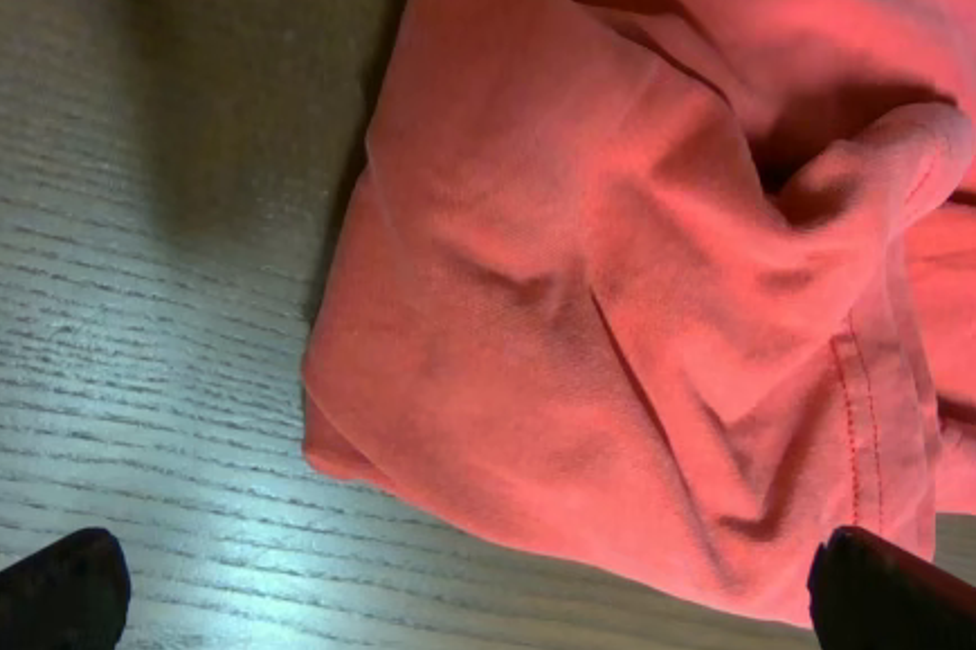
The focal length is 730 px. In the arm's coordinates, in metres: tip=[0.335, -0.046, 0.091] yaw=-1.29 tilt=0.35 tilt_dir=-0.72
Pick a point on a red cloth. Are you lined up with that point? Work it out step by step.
Red cloth: at (770, 120)
Where the gripper would land: (365, 360)
Gap right in the image ≈ 0.109 m
Gap up in the image ≈ 0.055 m
Image right, in the arm's axes = (cos(yaw), sin(yaw)) = (cos(-1.29), sin(-1.29)) = (0.277, -0.961)
Image up, in the arm's axes = (-sin(yaw), cos(yaw)) = (0.961, 0.277)
Move = gap right × image right + gap up × image up = 0.109 × (0.277, -0.961) + 0.055 × (0.961, 0.277) = (0.083, -0.090) m
New position = tip + move = (0.335, -0.046) + (0.083, -0.090) = (0.418, -0.136) m
Length of the move = √(0.083² + (-0.090)²) = 0.122 m
Lined up (within 0.02 m)? 0.122 ≥ 0.02, so no
